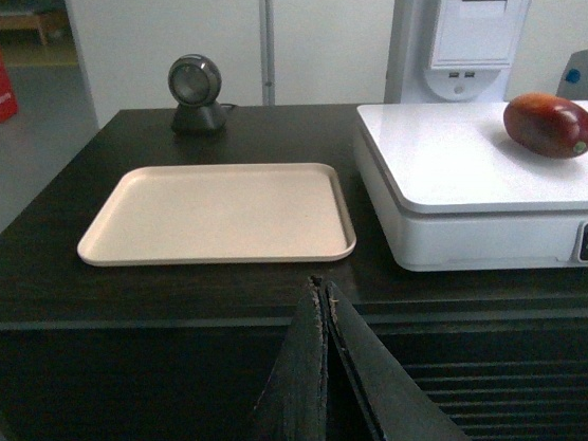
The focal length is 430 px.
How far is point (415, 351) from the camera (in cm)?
41.2
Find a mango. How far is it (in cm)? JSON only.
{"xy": [551, 124], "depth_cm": 41.6}
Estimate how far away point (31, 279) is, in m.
0.43
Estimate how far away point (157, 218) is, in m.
0.52
